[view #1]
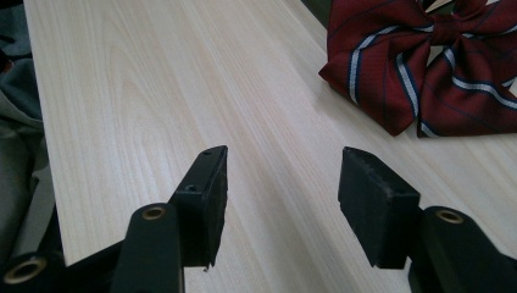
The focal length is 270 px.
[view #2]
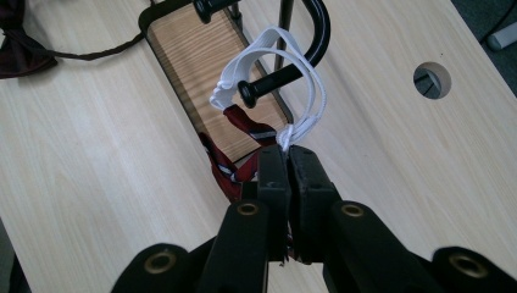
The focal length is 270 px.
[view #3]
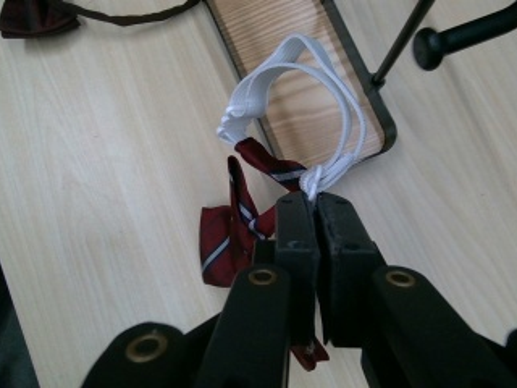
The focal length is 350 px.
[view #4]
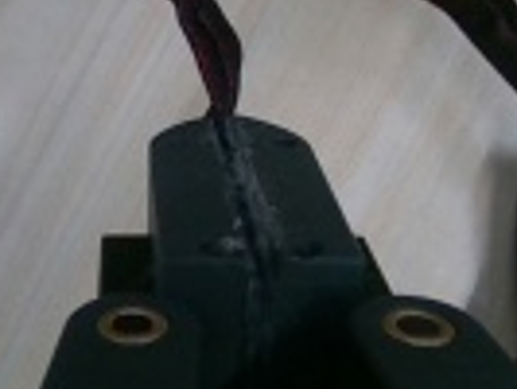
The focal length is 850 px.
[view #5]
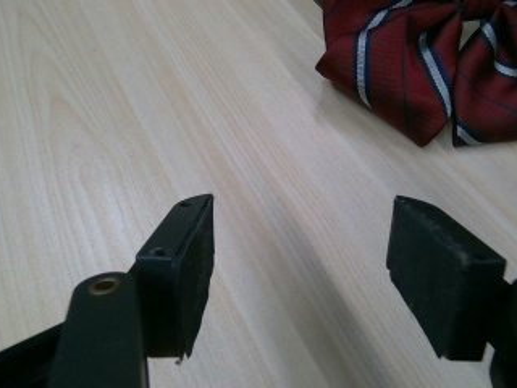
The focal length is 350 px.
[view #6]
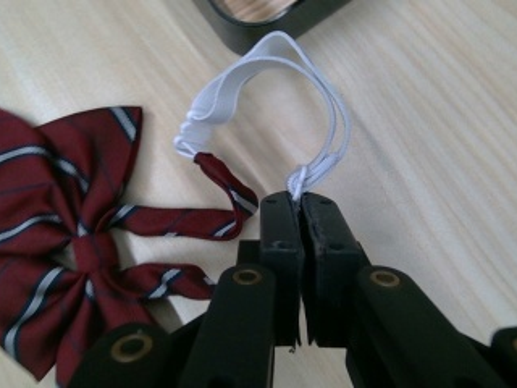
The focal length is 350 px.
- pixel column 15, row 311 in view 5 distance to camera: 6.3 inches
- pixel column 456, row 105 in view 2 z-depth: 13.0 inches
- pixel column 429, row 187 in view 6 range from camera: 6.5 inches
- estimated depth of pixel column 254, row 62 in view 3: 11.7 inches
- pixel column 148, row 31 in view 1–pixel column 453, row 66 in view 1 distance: 9.0 inches
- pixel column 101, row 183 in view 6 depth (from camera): 6.0 inches
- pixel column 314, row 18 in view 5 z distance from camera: 8.0 inches
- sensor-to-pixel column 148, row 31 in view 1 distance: 9.0 inches
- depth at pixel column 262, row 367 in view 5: 5.5 inches
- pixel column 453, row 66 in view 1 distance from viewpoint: 6.2 inches
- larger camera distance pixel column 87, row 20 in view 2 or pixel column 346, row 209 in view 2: pixel column 87, row 20 in view 2
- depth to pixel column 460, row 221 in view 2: 12.2 inches
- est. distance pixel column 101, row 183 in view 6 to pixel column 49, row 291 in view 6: 2.0 inches
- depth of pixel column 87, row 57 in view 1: 8.8 inches
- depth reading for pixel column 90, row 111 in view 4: 8.0 inches
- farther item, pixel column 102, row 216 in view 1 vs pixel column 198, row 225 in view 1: pixel column 102, row 216 in view 1
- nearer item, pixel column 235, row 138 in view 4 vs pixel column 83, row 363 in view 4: pixel column 83, row 363 in view 4
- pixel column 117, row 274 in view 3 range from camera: 11.2 inches
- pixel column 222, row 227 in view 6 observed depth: 6.3 inches
